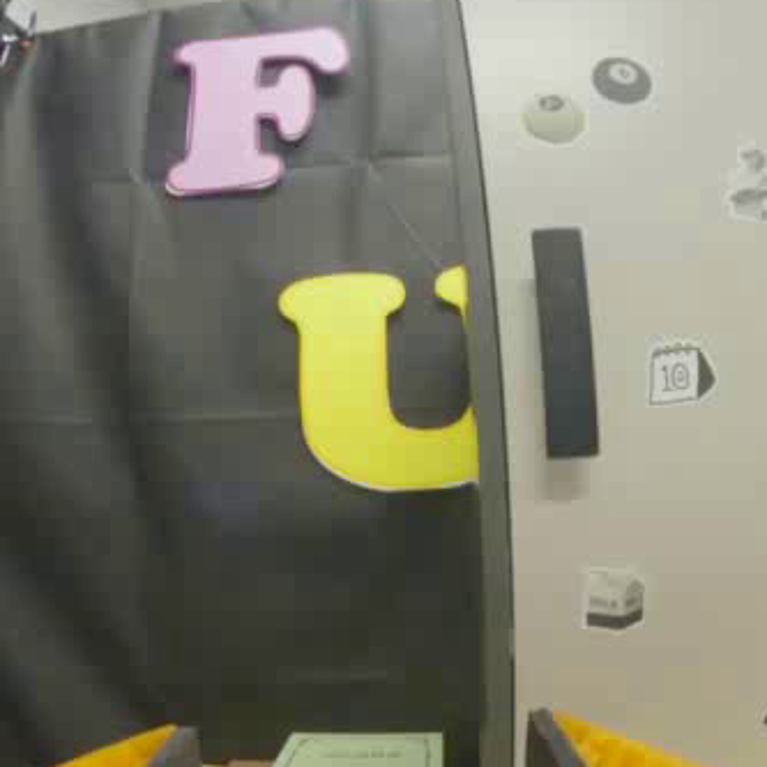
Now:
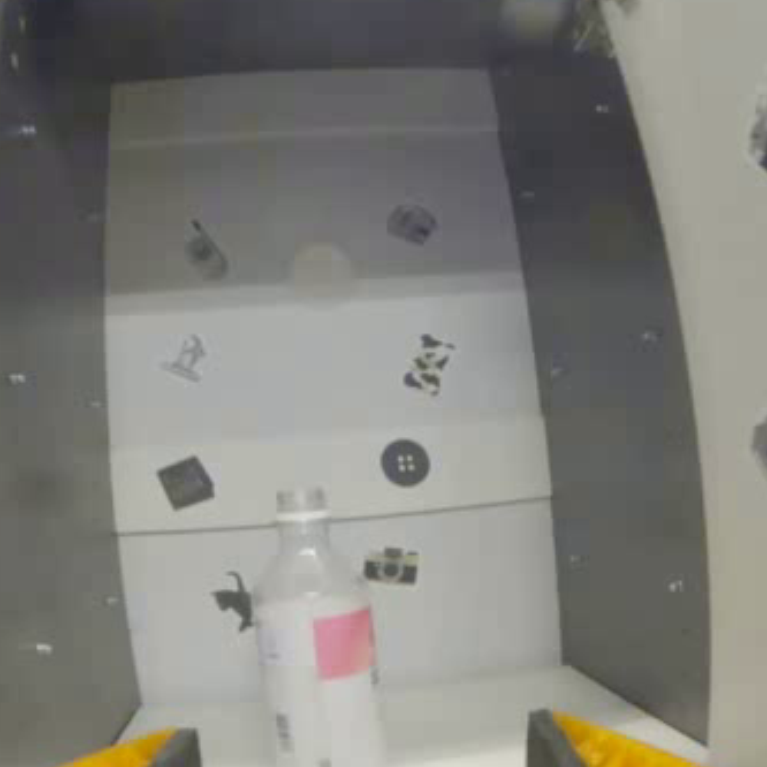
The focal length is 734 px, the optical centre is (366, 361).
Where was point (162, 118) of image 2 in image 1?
hidden
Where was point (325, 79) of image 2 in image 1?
hidden
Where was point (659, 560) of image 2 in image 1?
out of view
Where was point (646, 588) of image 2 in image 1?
out of view
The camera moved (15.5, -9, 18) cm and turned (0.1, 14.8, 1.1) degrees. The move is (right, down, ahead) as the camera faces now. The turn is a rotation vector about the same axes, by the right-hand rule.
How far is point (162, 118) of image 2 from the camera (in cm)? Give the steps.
In image 1: hidden, so can't triangulate
Estimated depth: about 67.9 cm
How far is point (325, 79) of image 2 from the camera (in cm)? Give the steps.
In image 1: hidden, so can't triangulate
Estimated depth: about 70.4 cm
